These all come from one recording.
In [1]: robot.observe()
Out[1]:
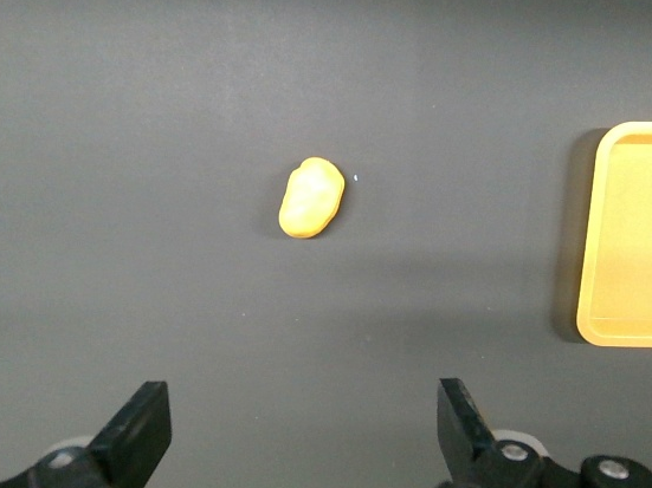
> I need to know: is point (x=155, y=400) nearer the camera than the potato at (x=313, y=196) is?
Yep.
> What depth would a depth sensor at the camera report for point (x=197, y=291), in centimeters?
57.7
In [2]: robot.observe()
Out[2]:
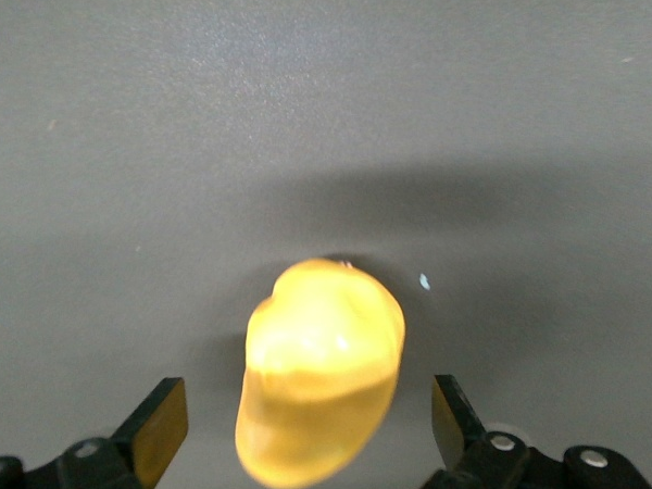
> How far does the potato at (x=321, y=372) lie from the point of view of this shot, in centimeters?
14.6
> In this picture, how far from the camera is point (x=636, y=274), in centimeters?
18.2
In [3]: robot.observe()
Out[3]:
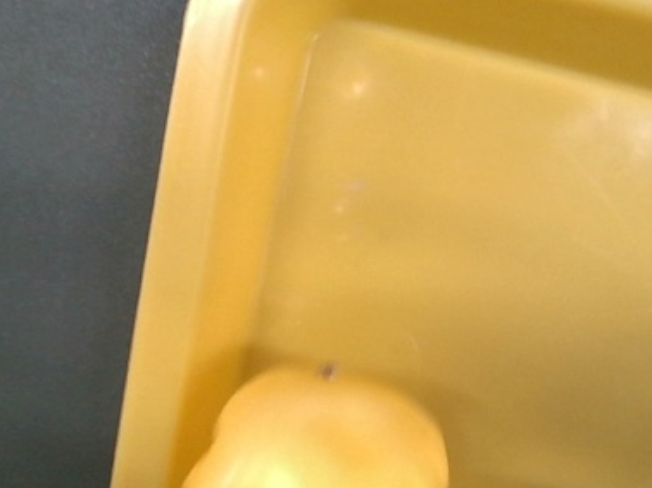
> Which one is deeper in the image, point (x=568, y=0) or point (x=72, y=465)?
point (x=72, y=465)
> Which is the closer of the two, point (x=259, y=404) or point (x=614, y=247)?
point (x=259, y=404)
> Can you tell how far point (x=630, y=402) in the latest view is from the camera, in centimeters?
18.5
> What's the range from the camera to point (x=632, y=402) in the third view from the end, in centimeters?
58.5
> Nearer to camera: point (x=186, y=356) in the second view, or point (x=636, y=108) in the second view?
point (x=636, y=108) in the second view
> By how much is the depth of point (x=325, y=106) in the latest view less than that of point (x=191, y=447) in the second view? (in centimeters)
3.5
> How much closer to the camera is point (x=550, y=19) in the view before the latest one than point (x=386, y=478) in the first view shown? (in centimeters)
46.0
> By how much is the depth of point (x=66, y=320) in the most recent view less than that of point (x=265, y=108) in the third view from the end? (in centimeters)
33.5
